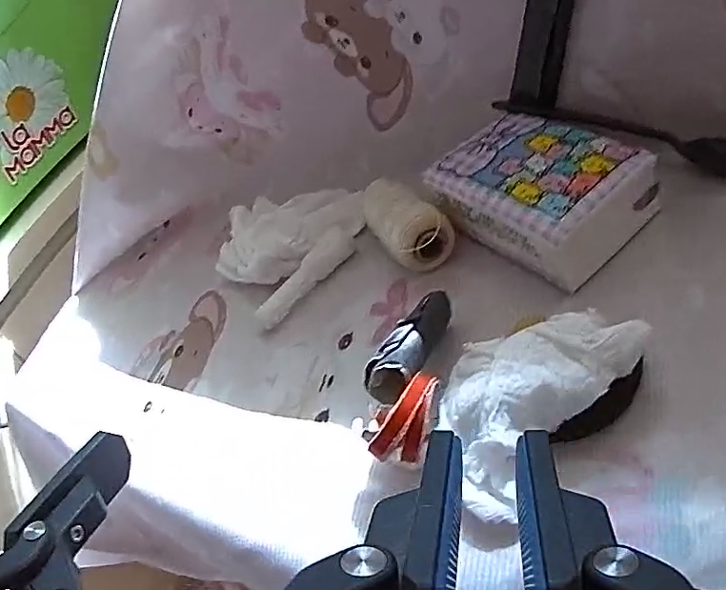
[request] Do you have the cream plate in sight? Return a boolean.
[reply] false
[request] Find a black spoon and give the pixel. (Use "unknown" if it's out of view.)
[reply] column 678, row 144
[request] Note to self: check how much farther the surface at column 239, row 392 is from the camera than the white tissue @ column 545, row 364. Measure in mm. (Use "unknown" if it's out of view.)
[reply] 79
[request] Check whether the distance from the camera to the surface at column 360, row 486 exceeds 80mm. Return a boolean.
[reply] true
